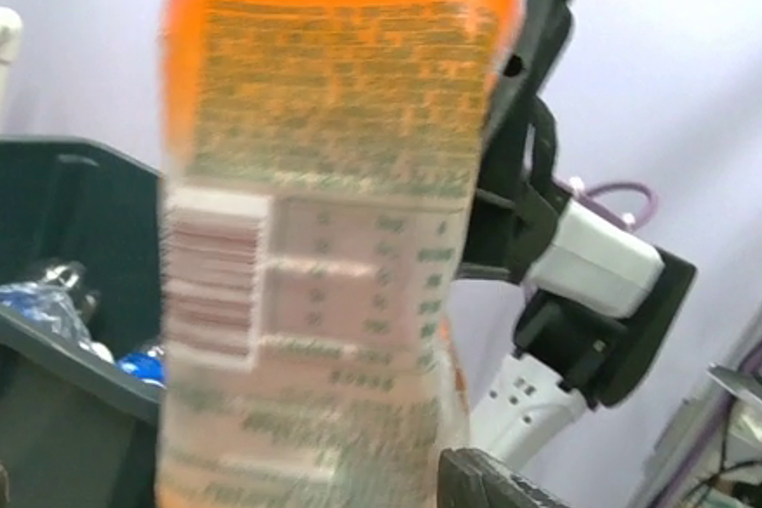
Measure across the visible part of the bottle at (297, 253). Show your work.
Actual span: about 6.2 cm
Endpoints: (160, 242), (455, 266)
Apparent span = sqrt((455 - 160)^2 + (266 - 242)^2) = 296 px
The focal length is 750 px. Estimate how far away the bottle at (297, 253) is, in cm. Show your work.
Distance = focal length * actual span / apparent span = 750 * 6.2 / 296 = 15.7 cm
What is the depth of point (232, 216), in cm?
15.4
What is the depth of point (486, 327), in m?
0.828
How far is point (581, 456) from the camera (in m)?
0.838
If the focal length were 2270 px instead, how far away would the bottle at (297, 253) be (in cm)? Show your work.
Distance = focal length * actual span / apparent span = 2270 * 6.2 / 296 = 47.5 cm
